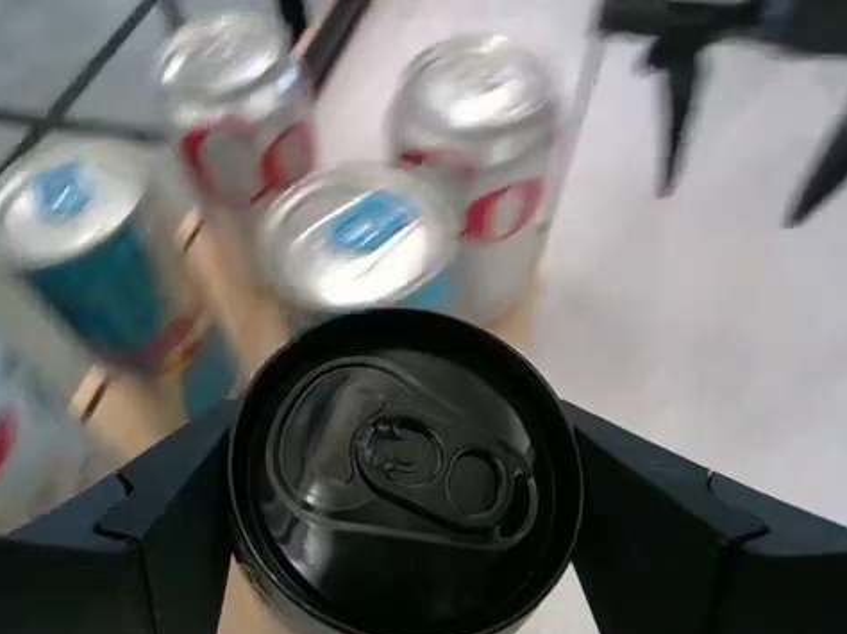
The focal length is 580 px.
To approach the silver Coke can at column 231, row 72, should a gripper at the image's centre head left or right in the picture?
A) right
B) left
B) left
If the image were flipped left-to-right, on which side of the black-topped can at column 404, row 472 would the silver Coke can at column 231, row 72 be, right or left?
A) left
B) right
B) right
If the blue-and-silver can at column 358, row 229 gets picked up only if it is not farther from the camera than the black-topped can at column 404, row 472, does the blue-and-silver can at column 358, row 229 get picked up?
A) yes
B) no
B) no
Is it false that the silver Coke can at column 231, row 72 is closer to the camera than the black-topped can at column 404, row 472?
A) no
B) yes
B) yes
